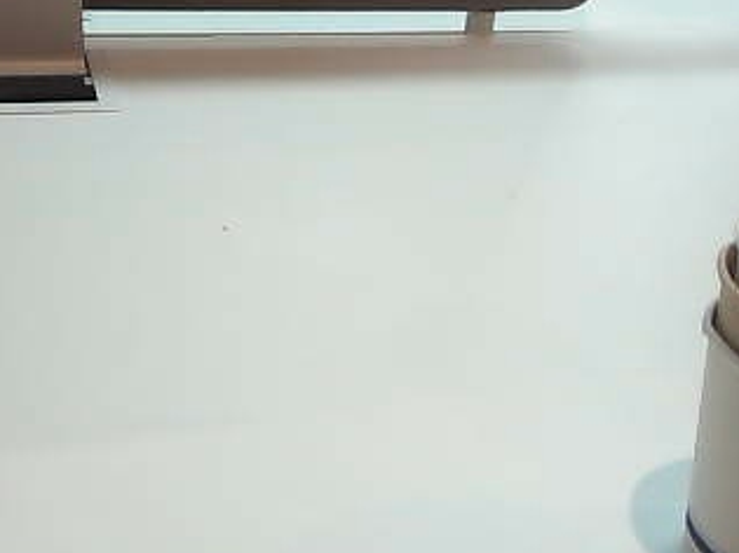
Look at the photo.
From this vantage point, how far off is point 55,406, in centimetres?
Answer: 39
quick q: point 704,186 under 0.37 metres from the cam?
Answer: No.
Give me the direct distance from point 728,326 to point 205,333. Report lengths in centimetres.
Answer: 22
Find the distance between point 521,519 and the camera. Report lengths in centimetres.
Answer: 36
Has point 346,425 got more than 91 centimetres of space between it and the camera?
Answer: No.
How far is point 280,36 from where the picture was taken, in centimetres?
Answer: 81
